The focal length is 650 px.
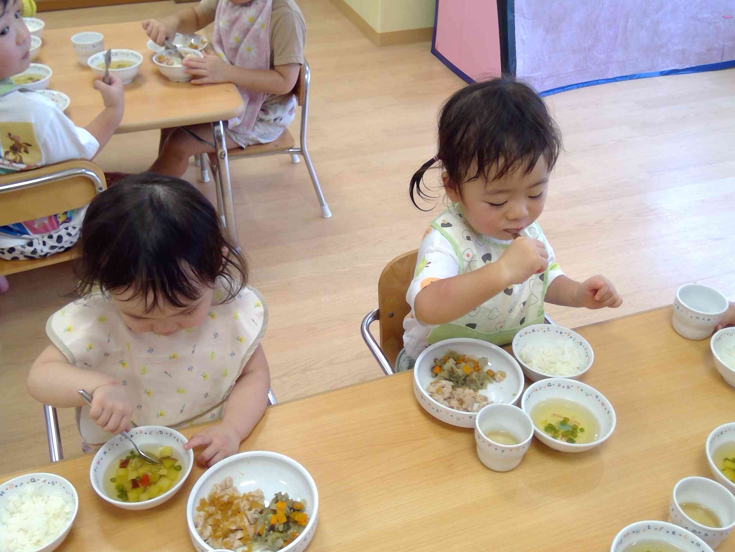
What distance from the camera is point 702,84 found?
4.03 metres

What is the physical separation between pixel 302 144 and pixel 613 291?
1.63m

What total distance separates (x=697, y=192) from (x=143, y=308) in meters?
2.83

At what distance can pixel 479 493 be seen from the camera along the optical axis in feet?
2.94

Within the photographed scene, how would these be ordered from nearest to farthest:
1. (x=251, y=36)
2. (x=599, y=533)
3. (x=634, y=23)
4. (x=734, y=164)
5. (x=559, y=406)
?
1. (x=599, y=533)
2. (x=559, y=406)
3. (x=251, y=36)
4. (x=734, y=164)
5. (x=634, y=23)

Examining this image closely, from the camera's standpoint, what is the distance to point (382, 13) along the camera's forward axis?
169 inches

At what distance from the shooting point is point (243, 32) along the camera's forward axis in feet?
7.51

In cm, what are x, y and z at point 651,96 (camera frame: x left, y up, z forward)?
(-167, 105, 386)

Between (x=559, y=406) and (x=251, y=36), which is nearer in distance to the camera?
(x=559, y=406)

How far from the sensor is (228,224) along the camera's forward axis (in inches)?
94.4

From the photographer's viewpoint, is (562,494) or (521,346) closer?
(562,494)

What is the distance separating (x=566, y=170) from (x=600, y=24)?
3.91 feet

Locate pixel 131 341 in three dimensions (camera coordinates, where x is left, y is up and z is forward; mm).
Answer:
(405, -113, 1118)

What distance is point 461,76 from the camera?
4023 mm

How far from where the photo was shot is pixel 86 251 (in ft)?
3.04

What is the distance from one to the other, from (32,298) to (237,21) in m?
1.22

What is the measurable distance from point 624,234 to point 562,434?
1981 mm

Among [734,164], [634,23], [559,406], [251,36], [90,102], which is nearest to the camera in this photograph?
[559,406]

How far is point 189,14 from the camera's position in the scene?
2.45 m

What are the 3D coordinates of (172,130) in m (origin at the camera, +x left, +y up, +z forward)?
(0.75, 0.55, 2.50)

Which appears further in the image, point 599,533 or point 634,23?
point 634,23

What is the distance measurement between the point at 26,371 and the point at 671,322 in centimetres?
185

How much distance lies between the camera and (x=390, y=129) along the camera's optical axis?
348 cm
